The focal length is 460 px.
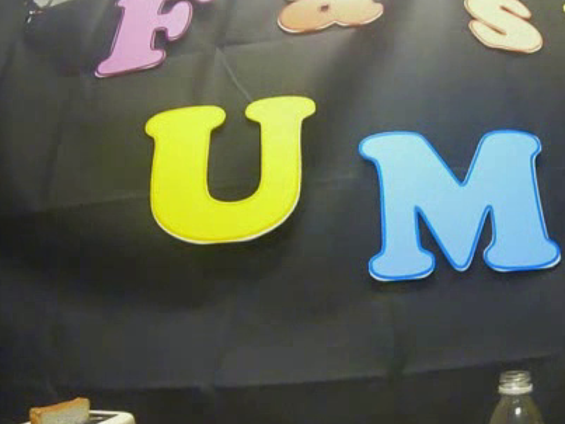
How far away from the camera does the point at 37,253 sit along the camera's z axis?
0.802 meters

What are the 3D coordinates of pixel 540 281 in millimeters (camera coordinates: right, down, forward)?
(431, 121, 679)

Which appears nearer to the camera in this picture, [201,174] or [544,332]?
[544,332]

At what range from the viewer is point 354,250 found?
73.8 cm

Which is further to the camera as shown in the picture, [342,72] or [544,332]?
[342,72]

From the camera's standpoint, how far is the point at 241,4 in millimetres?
971

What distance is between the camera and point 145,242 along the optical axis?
0.784 metres

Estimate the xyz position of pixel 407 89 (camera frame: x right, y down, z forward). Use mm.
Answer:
(222, -278, 836)

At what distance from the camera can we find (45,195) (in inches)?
33.11

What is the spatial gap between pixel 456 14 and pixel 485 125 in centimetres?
33.9

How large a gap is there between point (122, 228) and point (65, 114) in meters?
0.359

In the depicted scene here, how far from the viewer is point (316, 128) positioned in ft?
2.710

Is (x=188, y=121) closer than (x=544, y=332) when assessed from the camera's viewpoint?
No

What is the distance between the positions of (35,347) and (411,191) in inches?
29.63

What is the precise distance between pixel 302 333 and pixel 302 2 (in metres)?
0.809

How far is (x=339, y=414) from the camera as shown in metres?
0.643

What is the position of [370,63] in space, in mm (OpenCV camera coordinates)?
(156, -344, 866)

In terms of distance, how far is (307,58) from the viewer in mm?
890

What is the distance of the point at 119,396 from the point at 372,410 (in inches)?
16.90

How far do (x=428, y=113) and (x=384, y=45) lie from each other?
8.08 inches

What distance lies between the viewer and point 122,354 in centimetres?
71.9
